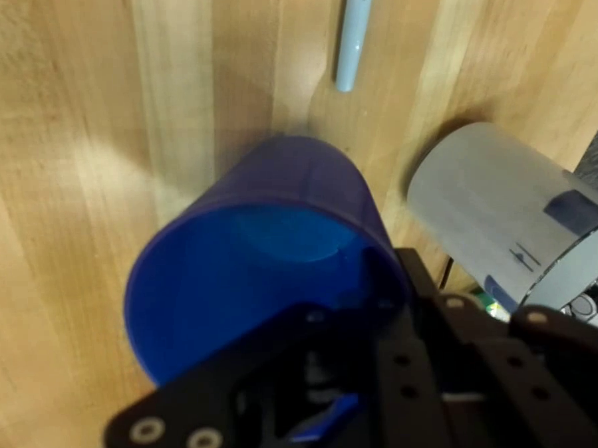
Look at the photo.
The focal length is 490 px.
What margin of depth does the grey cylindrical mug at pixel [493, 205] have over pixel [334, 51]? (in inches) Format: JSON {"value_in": 1.3}
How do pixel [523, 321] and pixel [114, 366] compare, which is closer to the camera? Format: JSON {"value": "pixel [523, 321]"}
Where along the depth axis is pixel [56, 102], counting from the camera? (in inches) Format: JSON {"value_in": 6.4}
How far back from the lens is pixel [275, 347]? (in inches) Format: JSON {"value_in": 4.1}
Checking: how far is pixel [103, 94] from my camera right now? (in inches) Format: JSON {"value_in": 6.6}
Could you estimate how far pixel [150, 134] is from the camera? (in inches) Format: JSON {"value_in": 7.3}
